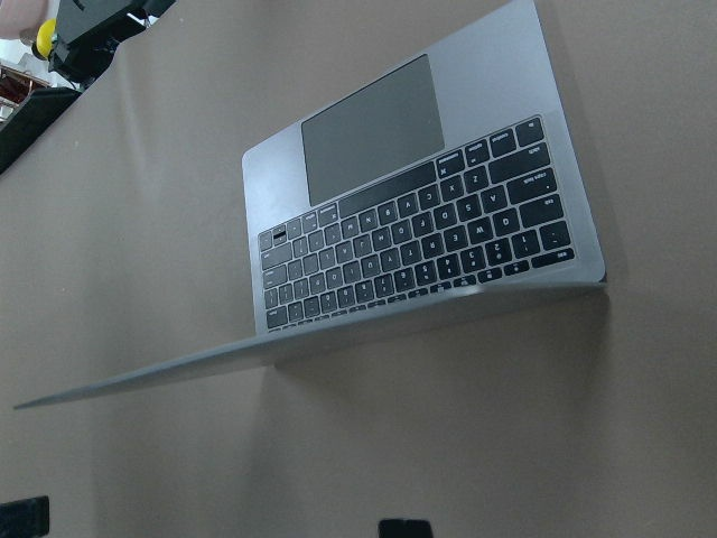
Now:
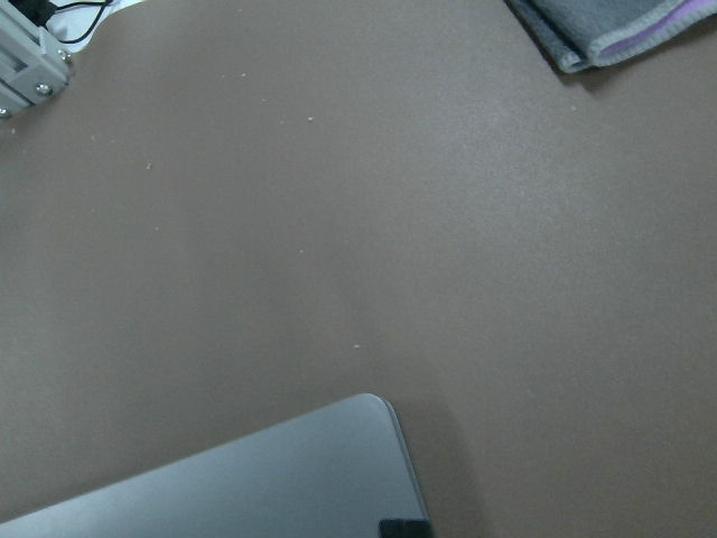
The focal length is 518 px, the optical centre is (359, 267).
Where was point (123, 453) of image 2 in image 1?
[383, 66]
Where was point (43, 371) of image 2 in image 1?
[335, 37]
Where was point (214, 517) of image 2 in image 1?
[433, 77]
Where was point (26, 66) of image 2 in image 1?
out of view
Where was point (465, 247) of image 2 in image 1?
out of view
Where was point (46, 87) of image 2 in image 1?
out of view
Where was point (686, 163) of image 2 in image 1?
out of view
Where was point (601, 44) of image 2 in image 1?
out of view
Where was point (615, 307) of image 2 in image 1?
out of view
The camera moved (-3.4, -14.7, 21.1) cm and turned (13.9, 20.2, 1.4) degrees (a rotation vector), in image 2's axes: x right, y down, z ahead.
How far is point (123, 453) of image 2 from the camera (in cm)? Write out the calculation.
In image 1: (383, 66)
Lens distortion: small
With the camera's turn undone = (383, 66) rotated by (-13.9, -20.2, -1.4) degrees = (195, 197)
Disparity in y = 197 - 453 = -256 px
Pixels from centre = 197 - 267 = -70 px
Depth = (focal length · move down - pixels from centre · move ahead) / disparity = (518 · (-14.7) - (-70) · 21.1) / (-256) = (-7614.6 - (-1477)) / (-256) = -6137.6 / (-256) = 24.0 cm
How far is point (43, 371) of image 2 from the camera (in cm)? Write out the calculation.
In image 1: (335, 37)
Lens distortion: small
With the camera's turn undone = (335, 37) rotated by (-13.9, -20.2, -1.4) degrees = (145, 167)
Disparity in y = 167 - 371 = -204 px
Pixels from centre = 167 - 267 = -100 px
Depth = (focal length · move down - pixels from centre · move ahead) / disparity = (518 · (-14.7) - (-100) · 21.1) / (-204) = (-7614.6 - (-2110)) / (-204) = -5504.6 / (-204) = 27.0 cm
